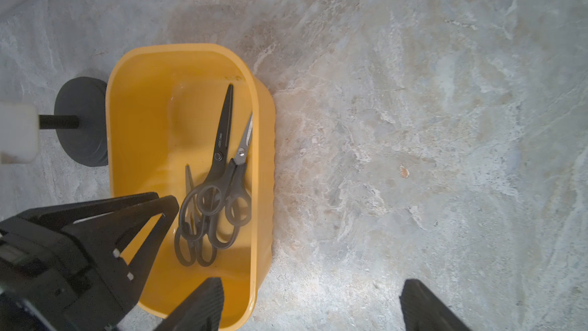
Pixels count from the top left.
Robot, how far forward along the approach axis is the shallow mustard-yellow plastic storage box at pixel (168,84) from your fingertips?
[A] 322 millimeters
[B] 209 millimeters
[B]
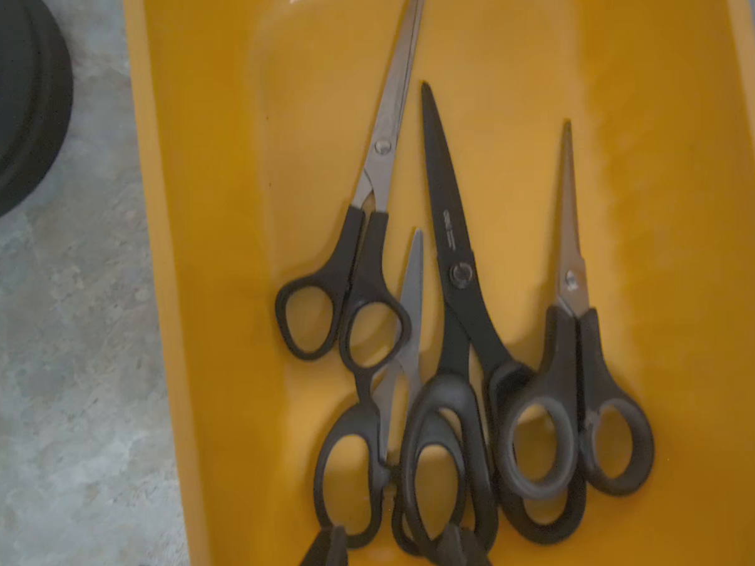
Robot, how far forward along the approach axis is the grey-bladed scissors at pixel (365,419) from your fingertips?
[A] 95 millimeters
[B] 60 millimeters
[B]
